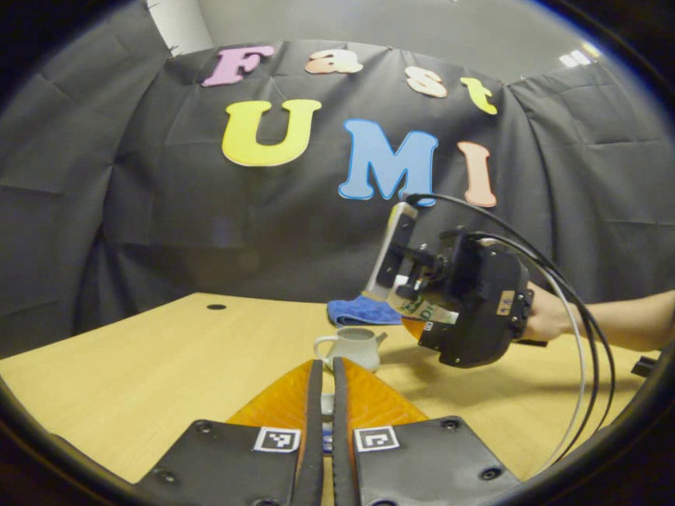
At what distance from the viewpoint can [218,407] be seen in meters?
0.234

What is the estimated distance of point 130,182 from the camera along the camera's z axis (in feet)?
2.234

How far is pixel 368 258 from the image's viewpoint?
2.768ft

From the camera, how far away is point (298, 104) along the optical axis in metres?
0.760

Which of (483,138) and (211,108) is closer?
(211,108)

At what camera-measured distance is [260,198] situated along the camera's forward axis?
2.535 ft

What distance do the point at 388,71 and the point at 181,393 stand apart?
4.446 ft

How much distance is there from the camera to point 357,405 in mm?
87

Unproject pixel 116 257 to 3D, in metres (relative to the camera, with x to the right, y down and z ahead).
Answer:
(-0.891, 0.024, 0.693)

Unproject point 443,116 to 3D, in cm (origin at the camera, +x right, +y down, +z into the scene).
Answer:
(46.9, -66.4, 83.5)

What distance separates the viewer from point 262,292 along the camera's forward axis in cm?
81.6

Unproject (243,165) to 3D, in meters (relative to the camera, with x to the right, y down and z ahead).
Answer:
(-0.320, -0.344, 0.750)

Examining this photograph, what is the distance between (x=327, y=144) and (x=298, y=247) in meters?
0.424

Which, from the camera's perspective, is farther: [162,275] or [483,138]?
[483,138]

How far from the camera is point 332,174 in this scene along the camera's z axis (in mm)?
797

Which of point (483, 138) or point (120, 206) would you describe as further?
point (483, 138)

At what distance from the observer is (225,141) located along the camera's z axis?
2.400 ft

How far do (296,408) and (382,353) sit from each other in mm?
431

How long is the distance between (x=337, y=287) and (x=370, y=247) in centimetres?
19.3

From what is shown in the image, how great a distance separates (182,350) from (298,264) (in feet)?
1.658

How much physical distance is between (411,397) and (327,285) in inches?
22.65
